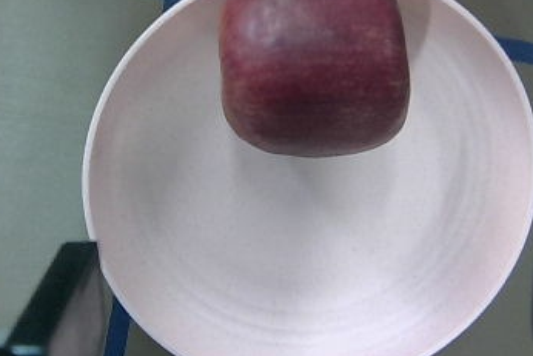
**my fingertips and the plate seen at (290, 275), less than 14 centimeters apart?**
no

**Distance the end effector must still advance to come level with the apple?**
around 10.2 centimeters

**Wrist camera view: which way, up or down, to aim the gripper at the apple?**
up

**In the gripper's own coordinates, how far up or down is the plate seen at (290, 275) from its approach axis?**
down: 8.7 centimeters

